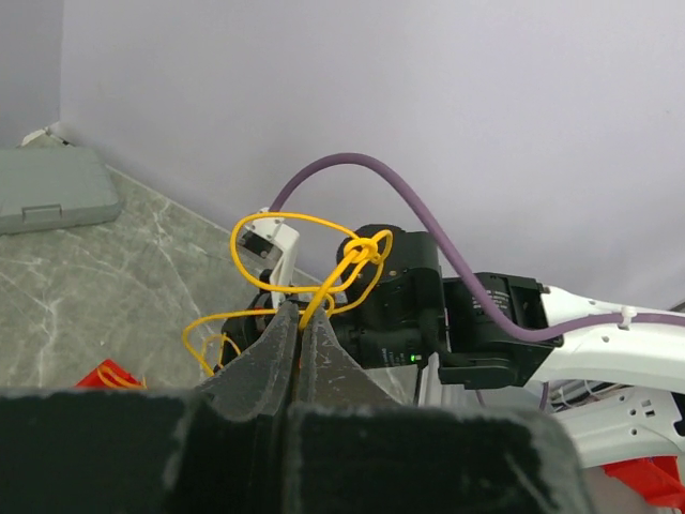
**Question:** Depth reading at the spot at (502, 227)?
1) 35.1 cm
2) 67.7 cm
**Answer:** 2)

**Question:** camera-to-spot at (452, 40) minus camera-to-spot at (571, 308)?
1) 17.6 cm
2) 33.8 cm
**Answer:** 1)

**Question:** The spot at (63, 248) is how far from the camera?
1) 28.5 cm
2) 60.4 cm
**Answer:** 2)

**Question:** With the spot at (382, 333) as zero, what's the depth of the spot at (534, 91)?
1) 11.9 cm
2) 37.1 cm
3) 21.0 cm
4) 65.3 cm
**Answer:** 3)

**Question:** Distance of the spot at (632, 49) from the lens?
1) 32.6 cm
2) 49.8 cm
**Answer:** 2)

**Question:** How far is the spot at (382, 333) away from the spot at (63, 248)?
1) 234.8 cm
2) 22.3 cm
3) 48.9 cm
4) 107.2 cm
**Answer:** 3)

